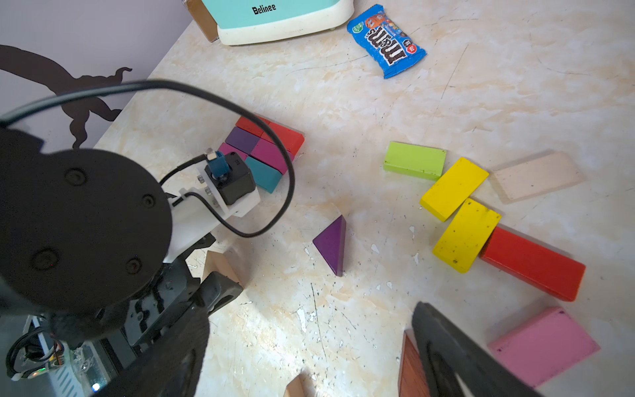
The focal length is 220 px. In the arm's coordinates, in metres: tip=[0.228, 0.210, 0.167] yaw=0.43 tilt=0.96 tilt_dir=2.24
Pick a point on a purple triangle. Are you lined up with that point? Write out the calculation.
Purple triangle: at (329, 240)
Spot straight below the gripper: (358, 312)
Gap right in the picture: about -0.020 m
Gap up in the picture: about 0.063 m
Picture right, in the arm's axes = (cos(yaw), sin(yaw)) = (cos(0.43), sin(0.43)) = (0.909, 0.417)
Picture up, in the arm's axes = (-sin(yaw), cos(yaw)) = (-0.417, 0.909)
Move = gap right * picture right + gap up * picture up = -0.020 * (0.909, 0.417) + 0.063 * (-0.417, 0.909) = (-0.044, 0.049) m
Target = tip + move = (0.228, 0.210) + (-0.044, 0.049) = (0.184, 0.259) m
Distance to move = sqrt((-0.044)^2 + 0.049^2) = 0.066 m
Lined up (within 0.02 m)? 0.066 >= 0.02, so no
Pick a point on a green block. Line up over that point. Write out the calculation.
Green block: at (415, 160)
Spot straight below the gripper: (358, 312)
Gap right in the picture: about 0.078 m
Gap up in the picture: about 0.142 m
Picture right, in the arm's axes = (cos(yaw), sin(yaw)) = (cos(0.43), sin(0.43)) = (0.909, 0.417)
Picture up, in the arm's axes = (-sin(yaw), cos(yaw)) = (-0.417, 0.909)
Move = gap right * picture right + gap up * picture up = 0.078 * (0.909, 0.417) + 0.142 * (-0.417, 0.909) = (0.012, 0.162) m
Target = tip + move = (0.228, 0.210) + (0.012, 0.162) = (0.240, 0.372) m
Distance to move = sqrt(0.012^2 + 0.162^2) = 0.162 m
Lined up before the move (within 0.02 m)? 0.162 >= 0.02, so no
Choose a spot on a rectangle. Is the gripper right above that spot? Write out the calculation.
Rectangle: at (466, 175)
Spot straight below the gripper: (358, 312)
Gap right in the picture: about 0.122 m
Gap up in the picture: about 0.118 m
Picture right, in the arm's axes = (cos(yaw), sin(yaw)) = (cos(0.43), sin(0.43)) = (0.909, 0.417)
Picture up, in the arm's axes = (-sin(yaw), cos(yaw)) = (-0.417, 0.909)
Move = gap right * picture right + gap up * picture up = 0.122 * (0.909, 0.417) + 0.118 * (-0.417, 0.909) = (0.062, 0.158) m
Target = tip + move = (0.228, 0.210) + (0.062, 0.158) = (0.290, 0.368) m
Distance to move = sqrt(0.062^2 + 0.158^2) = 0.170 m
Lined up (within 0.02 m)? 0.170 >= 0.02, so no
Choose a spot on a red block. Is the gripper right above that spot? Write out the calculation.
Red block: at (545, 269)
Spot straight below the gripper: (358, 312)
Gap right in the picture: about 0.157 m
Gap up in the picture: about 0.031 m
Picture right, in the arm's axes = (cos(yaw), sin(yaw)) = (cos(0.43), sin(0.43)) = (0.909, 0.417)
Picture up, in the arm's axes = (-sin(yaw), cos(yaw)) = (-0.417, 0.909)
Move = gap right * picture right + gap up * picture up = 0.157 * (0.909, 0.417) + 0.031 * (-0.417, 0.909) = (0.130, 0.094) m
Target = tip + move = (0.228, 0.210) + (0.130, 0.094) = (0.358, 0.304) m
Distance to move = sqrt(0.130^2 + 0.094^2) = 0.160 m
Lined up (within 0.02 m)? 0.160 >= 0.02, so no
